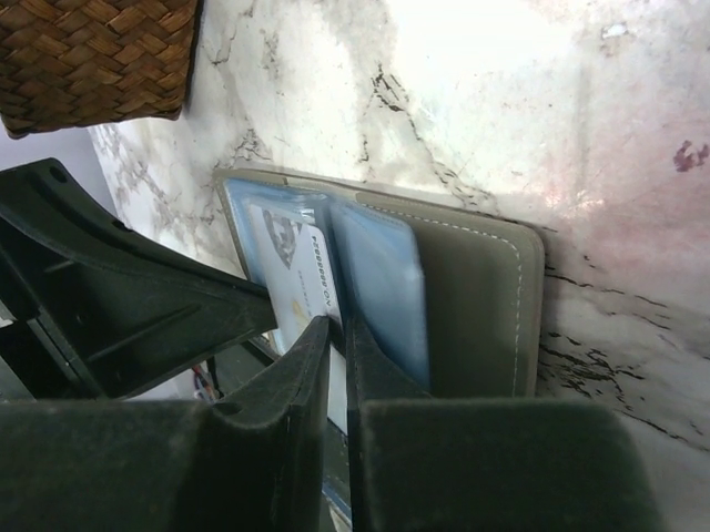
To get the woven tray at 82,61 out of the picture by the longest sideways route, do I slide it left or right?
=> Right.
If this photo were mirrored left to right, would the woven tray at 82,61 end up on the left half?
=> No.
